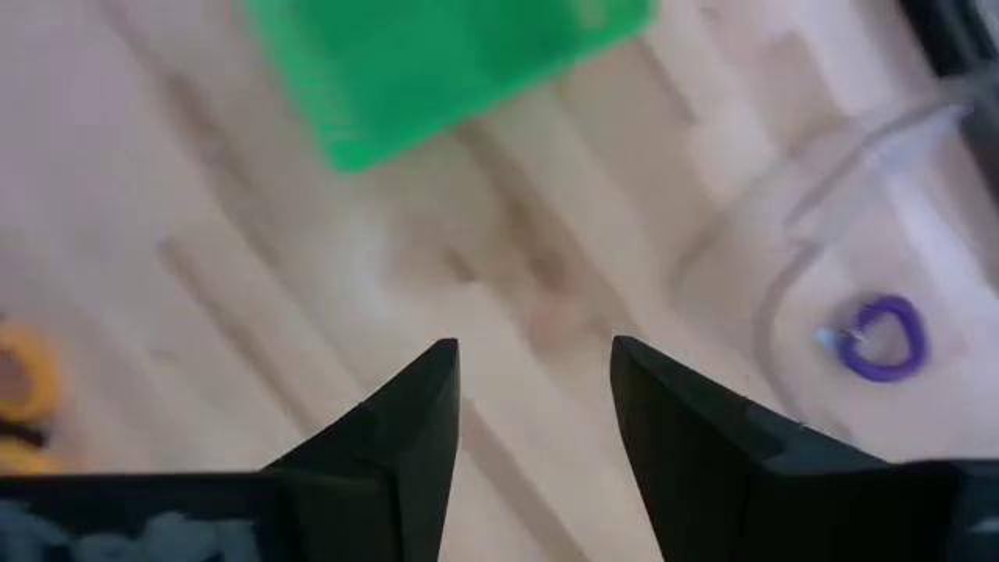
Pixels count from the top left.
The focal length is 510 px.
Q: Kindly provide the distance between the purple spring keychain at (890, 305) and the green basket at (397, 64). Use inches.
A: 11.9
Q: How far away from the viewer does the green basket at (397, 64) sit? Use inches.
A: 10.2
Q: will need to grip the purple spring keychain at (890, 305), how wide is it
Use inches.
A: 1.8
